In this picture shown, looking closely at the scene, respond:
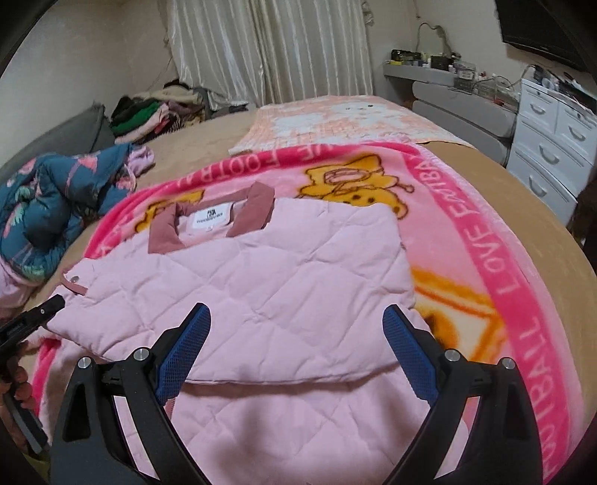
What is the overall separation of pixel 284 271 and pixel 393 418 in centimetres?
16.8

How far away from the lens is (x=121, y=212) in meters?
0.506

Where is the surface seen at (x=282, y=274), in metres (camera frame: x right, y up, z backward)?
(-0.014, -0.028, -0.220)

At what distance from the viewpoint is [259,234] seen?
0.877 ft

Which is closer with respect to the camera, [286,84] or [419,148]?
[419,148]

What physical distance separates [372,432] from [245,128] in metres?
1.090

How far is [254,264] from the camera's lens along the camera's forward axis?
0.234m

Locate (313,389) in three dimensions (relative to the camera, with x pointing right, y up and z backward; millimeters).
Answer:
(14, -118, -161)

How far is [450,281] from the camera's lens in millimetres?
229

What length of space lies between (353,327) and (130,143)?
3.591 ft

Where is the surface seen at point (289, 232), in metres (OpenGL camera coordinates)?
(-0.008, 0.015, -0.261)

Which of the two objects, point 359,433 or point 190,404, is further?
point 190,404

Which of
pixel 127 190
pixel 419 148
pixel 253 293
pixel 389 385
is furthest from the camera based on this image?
pixel 127 190

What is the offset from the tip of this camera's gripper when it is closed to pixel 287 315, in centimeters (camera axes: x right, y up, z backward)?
(-0.9, -2.3, -6.0)

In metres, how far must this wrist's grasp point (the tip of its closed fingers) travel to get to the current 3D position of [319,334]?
0.060

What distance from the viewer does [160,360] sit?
65 mm

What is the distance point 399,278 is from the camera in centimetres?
19.6

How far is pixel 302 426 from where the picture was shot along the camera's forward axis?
139 millimetres

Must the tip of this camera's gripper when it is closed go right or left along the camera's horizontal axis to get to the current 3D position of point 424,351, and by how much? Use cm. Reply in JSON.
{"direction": "right", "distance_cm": 4.8}

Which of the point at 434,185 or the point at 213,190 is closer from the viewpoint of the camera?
the point at 434,185

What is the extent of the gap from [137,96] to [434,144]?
243.2 cm

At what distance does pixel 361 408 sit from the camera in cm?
14.1

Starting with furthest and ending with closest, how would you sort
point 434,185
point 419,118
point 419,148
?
1. point 419,118
2. point 419,148
3. point 434,185

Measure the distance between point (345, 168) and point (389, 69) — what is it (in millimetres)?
2403

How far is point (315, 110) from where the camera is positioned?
3.246ft

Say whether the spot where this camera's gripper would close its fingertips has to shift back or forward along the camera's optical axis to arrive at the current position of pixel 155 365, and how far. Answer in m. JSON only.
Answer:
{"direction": "back", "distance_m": 0.067}

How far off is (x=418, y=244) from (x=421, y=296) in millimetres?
84
